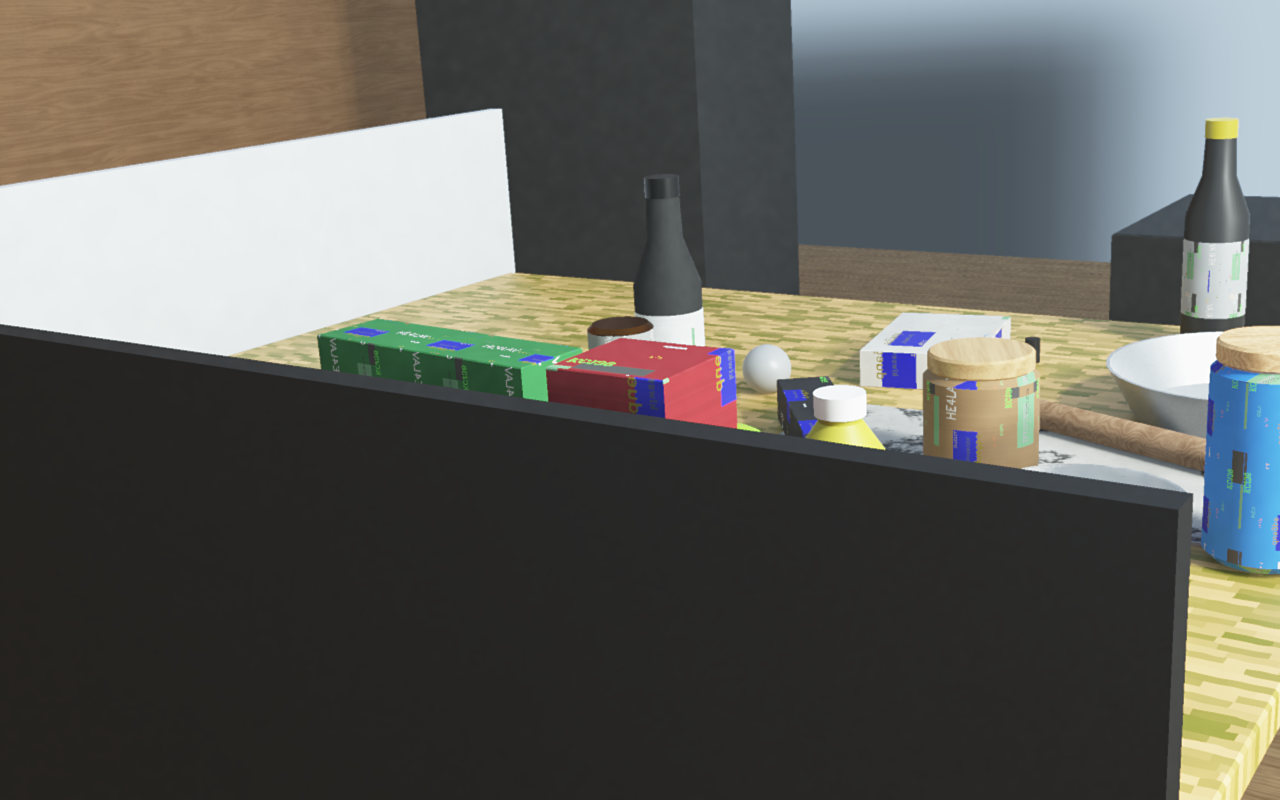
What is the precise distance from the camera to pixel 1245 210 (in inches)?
56.05

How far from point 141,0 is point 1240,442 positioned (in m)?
3.37

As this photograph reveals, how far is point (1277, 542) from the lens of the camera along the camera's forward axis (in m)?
0.93

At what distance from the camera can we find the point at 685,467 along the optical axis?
67.1cm

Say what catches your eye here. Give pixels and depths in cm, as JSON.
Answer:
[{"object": "ball", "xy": [765, 368], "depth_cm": 140.0}, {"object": "jar", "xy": [982, 402], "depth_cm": 108.6}]

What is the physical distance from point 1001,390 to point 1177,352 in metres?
0.36

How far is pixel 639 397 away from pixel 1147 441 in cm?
57.8

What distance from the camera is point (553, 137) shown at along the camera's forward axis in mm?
3474

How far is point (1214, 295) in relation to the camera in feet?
4.72

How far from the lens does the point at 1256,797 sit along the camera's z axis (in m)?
2.04

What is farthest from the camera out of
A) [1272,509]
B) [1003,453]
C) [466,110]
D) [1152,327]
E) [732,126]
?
[466,110]

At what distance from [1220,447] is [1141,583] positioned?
0.42 meters

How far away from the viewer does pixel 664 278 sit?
1.25 m

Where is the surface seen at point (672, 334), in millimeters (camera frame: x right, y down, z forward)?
(28, -56, 1262)

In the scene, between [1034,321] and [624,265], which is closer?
[1034,321]

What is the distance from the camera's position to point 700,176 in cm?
326.5

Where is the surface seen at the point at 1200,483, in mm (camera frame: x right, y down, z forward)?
(424, 63, 1108)

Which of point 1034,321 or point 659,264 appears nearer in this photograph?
point 659,264
